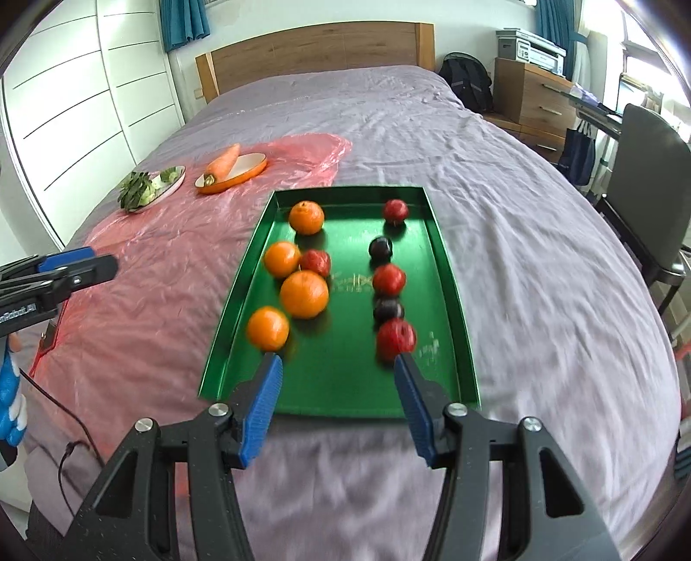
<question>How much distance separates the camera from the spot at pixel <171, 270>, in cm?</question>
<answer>That's 32.7 cm.</answer>
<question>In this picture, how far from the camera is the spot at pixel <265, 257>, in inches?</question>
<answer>Maybe 11.0 in.</answer>
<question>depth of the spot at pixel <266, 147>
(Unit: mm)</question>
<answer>Depth: 545 mm.</answer>
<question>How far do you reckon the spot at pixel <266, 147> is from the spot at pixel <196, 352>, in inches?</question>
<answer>Straight line: 19.7 in.</answer>
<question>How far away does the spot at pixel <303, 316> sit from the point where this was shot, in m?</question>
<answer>0.243 m, roughly.</answer>
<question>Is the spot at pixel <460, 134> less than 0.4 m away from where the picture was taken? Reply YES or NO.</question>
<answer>NO</answer>
